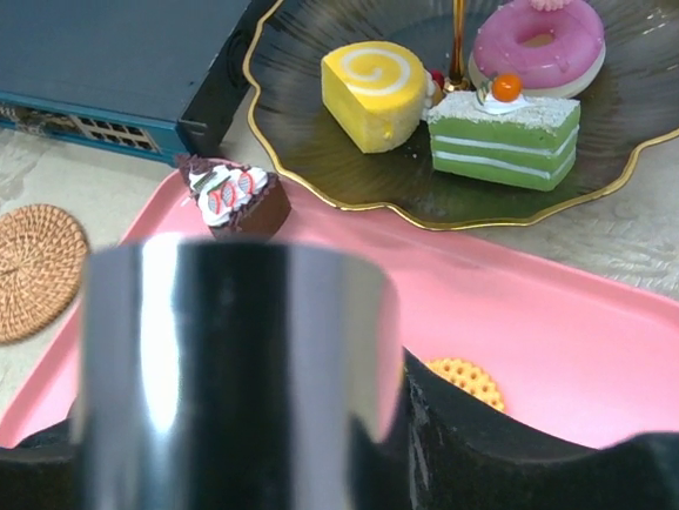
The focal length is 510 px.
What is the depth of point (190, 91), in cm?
30.4
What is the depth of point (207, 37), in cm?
32.3
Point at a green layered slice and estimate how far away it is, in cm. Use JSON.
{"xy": [510, 149], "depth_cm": 23.9}
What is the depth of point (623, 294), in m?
0.23
